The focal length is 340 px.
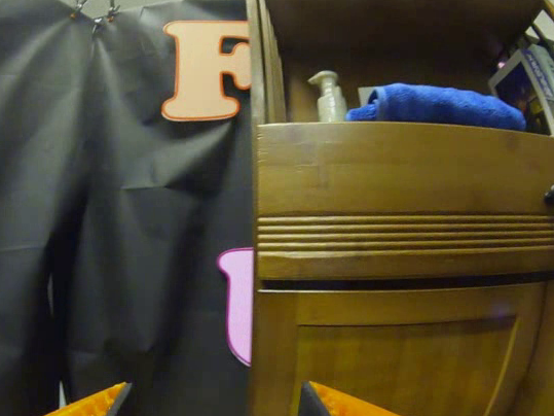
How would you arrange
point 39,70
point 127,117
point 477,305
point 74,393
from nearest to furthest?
1. point 477,305
2. point 74,393
3. point 39,70
4. point 127,117

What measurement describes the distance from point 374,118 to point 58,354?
645 mm

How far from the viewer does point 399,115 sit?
291mm

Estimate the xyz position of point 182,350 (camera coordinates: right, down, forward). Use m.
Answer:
(-0.190, 0.338, 0.606)

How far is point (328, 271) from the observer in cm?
24.6

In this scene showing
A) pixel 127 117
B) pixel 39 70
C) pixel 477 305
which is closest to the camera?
pixel 477 305

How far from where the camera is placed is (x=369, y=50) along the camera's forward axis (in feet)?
2.175

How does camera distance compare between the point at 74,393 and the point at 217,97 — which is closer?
the point at 74,393

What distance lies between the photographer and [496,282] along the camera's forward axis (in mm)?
235

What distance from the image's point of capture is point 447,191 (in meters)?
0.248

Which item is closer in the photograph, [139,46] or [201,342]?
[201,342]

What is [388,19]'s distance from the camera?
54.3 centimetres

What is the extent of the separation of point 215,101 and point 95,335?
1.953 ft

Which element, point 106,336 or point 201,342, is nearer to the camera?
point 106,336

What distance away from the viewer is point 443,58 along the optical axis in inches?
24.97

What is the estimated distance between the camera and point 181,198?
0.626 meters

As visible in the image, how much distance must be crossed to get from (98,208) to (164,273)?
195 millimetres

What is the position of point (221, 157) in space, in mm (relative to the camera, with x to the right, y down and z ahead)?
(-109, -118, 649)

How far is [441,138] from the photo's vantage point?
0.260 metres

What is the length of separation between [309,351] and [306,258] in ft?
0.279

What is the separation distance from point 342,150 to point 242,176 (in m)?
0.398

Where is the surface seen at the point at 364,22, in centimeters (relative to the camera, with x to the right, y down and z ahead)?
(19.9, -43.3, 56.4)

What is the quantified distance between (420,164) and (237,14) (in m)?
0.730
